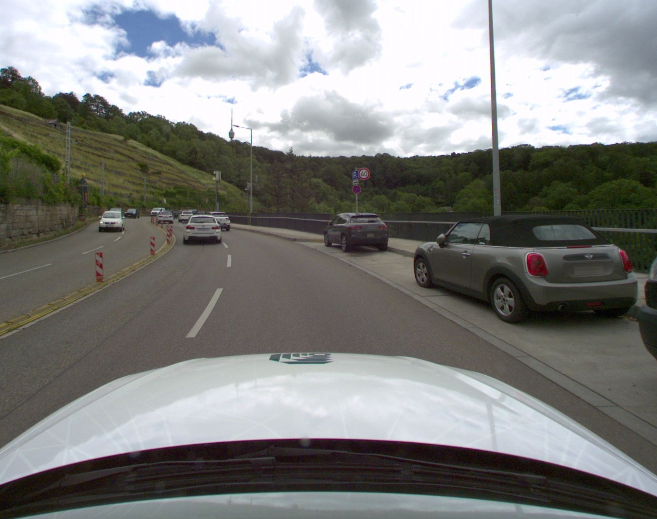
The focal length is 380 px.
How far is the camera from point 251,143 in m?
38.2

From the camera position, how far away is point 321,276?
8.91 metres

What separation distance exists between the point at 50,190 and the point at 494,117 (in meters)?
22.6

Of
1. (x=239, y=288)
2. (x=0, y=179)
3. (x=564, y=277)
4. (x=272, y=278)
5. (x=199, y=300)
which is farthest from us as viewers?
(x=0, y=179)

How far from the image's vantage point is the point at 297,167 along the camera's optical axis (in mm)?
46437

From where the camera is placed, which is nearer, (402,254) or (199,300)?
(199,300)

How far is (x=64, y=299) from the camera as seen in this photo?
253 inches

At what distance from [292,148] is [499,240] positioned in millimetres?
43387

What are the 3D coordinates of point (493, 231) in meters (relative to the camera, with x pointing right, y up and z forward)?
(2.41, 0.43, 5.79)

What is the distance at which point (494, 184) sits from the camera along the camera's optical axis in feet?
42.9

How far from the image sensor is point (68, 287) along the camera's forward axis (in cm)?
779

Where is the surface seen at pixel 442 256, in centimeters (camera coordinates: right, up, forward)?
(198, 8, 690)

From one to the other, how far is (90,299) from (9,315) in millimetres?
1276

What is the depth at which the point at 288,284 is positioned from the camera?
7.91m

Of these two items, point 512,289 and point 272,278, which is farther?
point 272,278

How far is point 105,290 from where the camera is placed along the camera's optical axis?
7.50 meters

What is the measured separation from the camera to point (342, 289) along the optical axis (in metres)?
7.57

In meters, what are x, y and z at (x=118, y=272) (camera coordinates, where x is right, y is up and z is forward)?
(-5.18, -0.32, 8.95)

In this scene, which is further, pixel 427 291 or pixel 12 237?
pixel 12 237

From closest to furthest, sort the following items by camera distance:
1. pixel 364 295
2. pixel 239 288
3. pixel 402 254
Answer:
pixel 364 295 < pixel 239 288 < pixel 402 254

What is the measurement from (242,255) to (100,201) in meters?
44.6

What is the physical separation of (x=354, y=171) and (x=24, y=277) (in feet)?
46.8

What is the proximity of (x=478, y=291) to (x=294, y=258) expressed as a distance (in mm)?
7340
